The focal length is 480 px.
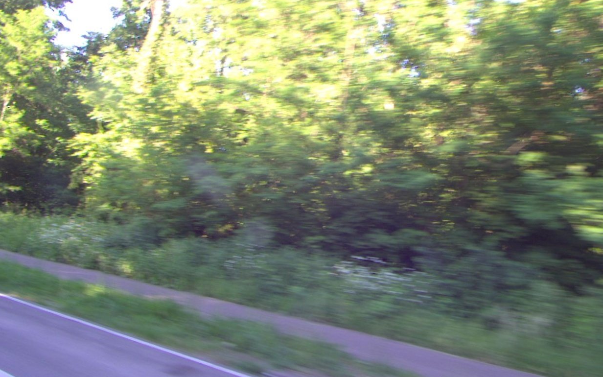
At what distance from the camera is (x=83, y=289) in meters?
9.42

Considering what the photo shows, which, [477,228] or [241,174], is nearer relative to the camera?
[477,228]

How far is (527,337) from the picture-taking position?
7.81 m

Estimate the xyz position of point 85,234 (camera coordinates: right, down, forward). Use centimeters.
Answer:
(-646, 134, 1462)

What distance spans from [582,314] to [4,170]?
104ft

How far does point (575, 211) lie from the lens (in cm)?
827

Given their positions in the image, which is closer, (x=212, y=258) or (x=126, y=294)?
(x=126, y=294)

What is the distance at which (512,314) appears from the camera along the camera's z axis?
326 inches

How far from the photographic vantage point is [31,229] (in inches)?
661

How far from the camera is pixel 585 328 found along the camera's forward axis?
7.43 metres

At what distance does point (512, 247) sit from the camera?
11.0m

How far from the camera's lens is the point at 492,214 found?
10921 mm

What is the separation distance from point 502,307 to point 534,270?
6.85 feet

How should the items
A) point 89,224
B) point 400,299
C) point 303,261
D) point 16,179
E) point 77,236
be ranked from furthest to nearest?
point 16,179, point 89,224, point 77,236, point 303,261, point 400,299

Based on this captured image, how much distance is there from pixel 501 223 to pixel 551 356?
11.5ft

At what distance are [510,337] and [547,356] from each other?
1.98ft

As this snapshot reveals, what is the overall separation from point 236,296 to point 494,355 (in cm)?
543

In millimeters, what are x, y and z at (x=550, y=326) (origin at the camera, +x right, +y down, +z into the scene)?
(4212, 2225, 7852)

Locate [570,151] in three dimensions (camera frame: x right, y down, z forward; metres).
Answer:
(5.86, -0.77, 10.46)

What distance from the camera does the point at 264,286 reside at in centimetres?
1025

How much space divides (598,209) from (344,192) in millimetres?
6146

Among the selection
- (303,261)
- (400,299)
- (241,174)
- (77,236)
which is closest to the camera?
(400,299)

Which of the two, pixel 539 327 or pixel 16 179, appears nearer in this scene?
pixel 539 327
